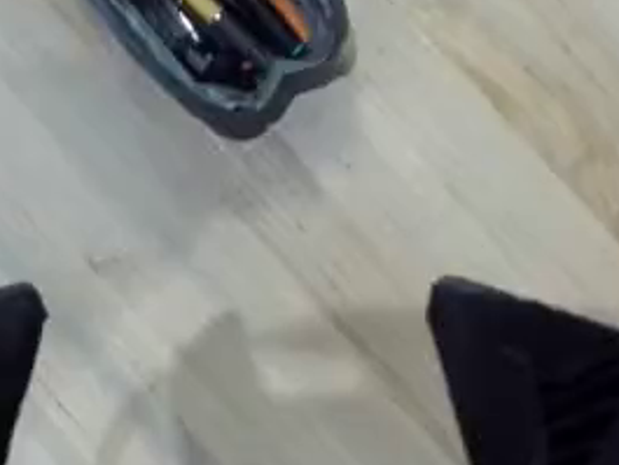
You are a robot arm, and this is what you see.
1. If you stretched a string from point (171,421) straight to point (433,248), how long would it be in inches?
6.4 inches.
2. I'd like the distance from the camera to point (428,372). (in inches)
17.5 inches.
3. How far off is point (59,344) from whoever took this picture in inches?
17.5 inches.
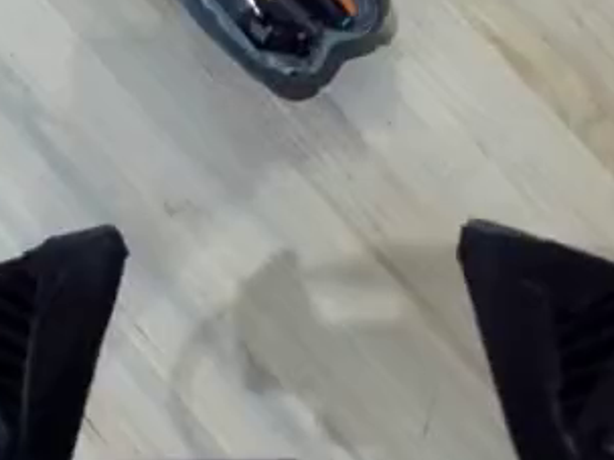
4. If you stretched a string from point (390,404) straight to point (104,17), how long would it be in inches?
11.6 inches.
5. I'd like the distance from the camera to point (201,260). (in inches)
17.8 inches.
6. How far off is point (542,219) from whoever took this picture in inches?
17.3 inches.
